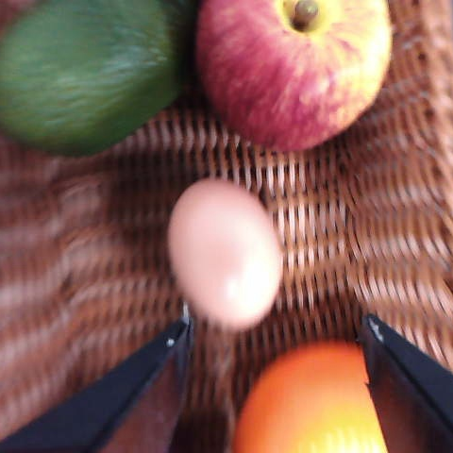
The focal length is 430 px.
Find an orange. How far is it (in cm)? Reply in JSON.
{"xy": [311, 401], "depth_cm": 15.0}
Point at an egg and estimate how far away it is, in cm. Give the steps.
Location: (224, 251)
Endpoints: (225, 180), (225, 328)
Span in the image = 328 - 180 = 148 px
Actual span ≈ 5.8 cm
Distance from the camera = focal length × actual span / span in the image = 430 × 5.8 / 148 = 16.9 cm
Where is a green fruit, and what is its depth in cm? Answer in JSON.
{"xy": [85, 71], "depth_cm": 13.8}
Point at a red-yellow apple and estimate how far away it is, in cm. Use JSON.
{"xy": [293, 66], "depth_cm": 13.1}
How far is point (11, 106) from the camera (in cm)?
14.0
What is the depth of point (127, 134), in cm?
17.2
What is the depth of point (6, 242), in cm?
16.0
